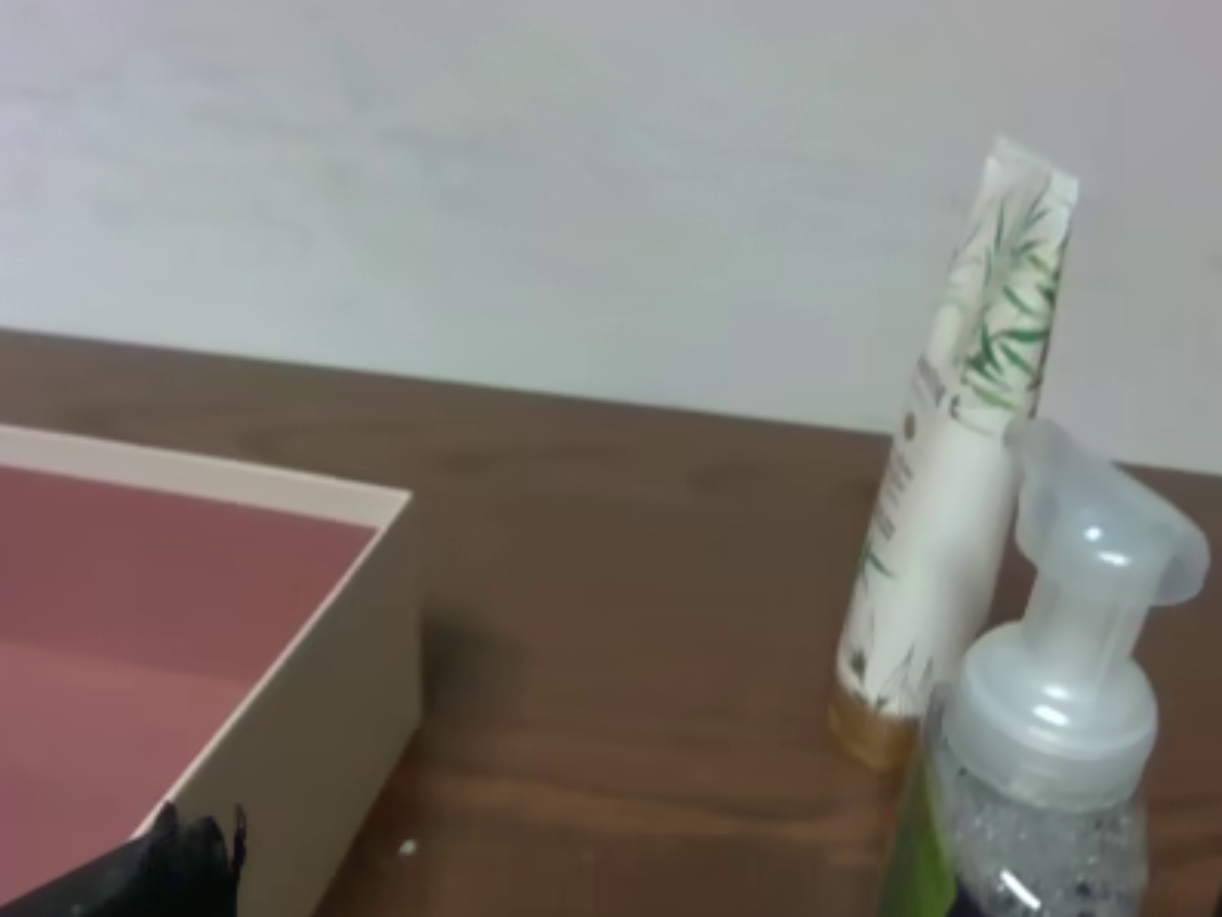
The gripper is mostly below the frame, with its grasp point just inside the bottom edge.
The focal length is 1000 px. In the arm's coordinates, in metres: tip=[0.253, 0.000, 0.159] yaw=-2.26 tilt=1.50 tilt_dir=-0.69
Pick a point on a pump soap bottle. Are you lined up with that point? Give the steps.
Pump soap bottle: pixel (1020, 823)
Where the gripper would land if lowered straight down: below the image
Offset right in the image: about 0.061 m
Offset up in the image: about 0.076 m
Image right, in the arm's axes = (cos(yaw), sin(yaw)) = (cos(-2.26), sin(-2.26)) = (-0.636, -0.772)
Image up, in the arm's axes = (-sin(yaw), cos(yaw)) = (0.772, -0.636)
Move = offset right * image right + offset up * image up = 0.061 * (-0.636, -0.772) + 0.076 * (0.772, -0.636) = (0.020, -0.095) m
New position = tip + move = (0.253, 0.000) + (0.020, -0.095) = (0.273, -0.095) m
Length of the move = sqrt(0.020^2 + (-0.095)^2) = 0.097 m
Lined up (within 0.02 m)? 0.097 >= 0.02, so no
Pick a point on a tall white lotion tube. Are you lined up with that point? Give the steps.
Tall white lotion tube: pixel (955, 453)
Where the gripper would land if lowered straight down: below the image
Offset right in the image: about 0.070 m
Offset up in the image: about 0.204 m
Image right, in the arm's axes = (cos(yaw), sin(yaw)) = (cos(-2.26), sin(-2.26)) = (-0.636, -0.772)
Image up, in the arm's axes = (-sin(yaw), cos(yaw)) = (0.772, -0.636)
Move = offset right * image right + offset up * image up = 0.070 * (-0.636, -0.772) + 0.204 * (0.772, -0.636) = (0.113, -0.184) m
New position = tip + move = (0.253, 0.000) + (0.113, -0.184) = (0.366, -0.184) m
Length of the move = sqrt(0.113^2 + (-0.184)^2) = 0.216 m
Lined up (within 0.02 m)? 0.216 >= 0.02, so no
